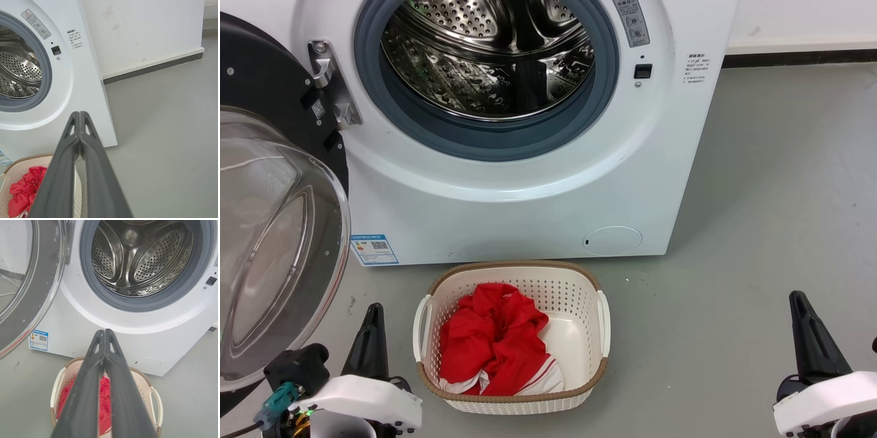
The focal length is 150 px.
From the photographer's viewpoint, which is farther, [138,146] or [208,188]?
[138,146]

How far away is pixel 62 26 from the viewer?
0.356 m

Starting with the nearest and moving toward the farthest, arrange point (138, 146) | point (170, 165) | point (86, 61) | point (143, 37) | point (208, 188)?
point (86, 61)
point (208, 188)
point (170, 165)
point (138, 146)
point (143, 37)

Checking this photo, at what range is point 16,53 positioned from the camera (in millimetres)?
726

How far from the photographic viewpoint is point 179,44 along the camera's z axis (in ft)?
3.434

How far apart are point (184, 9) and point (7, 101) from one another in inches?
41.72

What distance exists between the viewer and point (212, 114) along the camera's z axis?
2.485 ft

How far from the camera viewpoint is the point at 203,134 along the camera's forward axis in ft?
2.268

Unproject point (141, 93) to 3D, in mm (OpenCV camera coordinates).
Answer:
(193, -99, 984)

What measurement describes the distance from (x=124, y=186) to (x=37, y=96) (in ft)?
1.497

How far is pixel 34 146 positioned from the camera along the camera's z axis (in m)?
0.620

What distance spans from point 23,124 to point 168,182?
0.580 m

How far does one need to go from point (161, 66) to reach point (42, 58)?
2.973 ft

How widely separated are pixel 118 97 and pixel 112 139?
0.407 m

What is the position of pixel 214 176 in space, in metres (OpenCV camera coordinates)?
(0.343, 0.222, 0.562)

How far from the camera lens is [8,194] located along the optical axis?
0.497 metres

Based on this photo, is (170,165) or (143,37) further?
(143,37)

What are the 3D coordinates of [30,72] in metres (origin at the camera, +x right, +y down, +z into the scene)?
(-0.440, -0.211, 0.780)

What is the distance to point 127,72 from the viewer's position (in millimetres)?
1093

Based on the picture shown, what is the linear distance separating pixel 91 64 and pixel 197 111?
0.595m

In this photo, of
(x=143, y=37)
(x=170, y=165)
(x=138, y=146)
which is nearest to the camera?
(x=170, y=165)

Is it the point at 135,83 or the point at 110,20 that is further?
the point at 135,83

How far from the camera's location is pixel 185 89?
92.6cm
